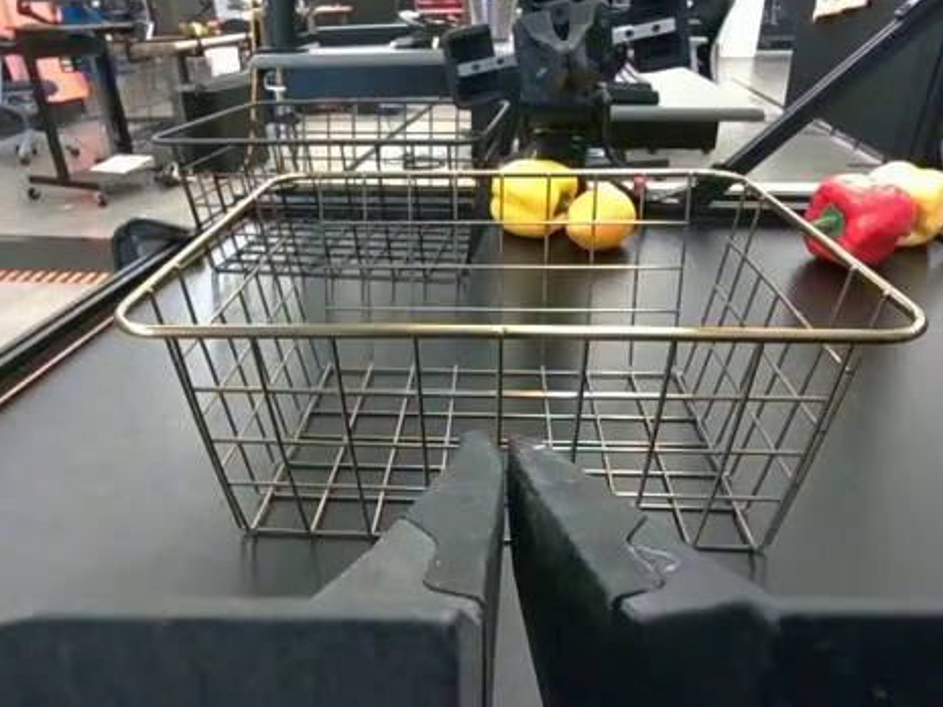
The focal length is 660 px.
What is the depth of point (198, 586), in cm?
27.8
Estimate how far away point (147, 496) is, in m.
0.329
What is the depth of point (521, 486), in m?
0.088
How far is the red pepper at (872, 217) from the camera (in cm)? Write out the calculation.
True span ≈ 8.2 cm
Endpoints: (821, 183), (900, 237)
Span in pixels = √((900 - 821)² + (237 - 183)²) = 96 px
Depth = focal length · true span / span in pixels = 660 · 8.2 / 96 = 56.4 cm
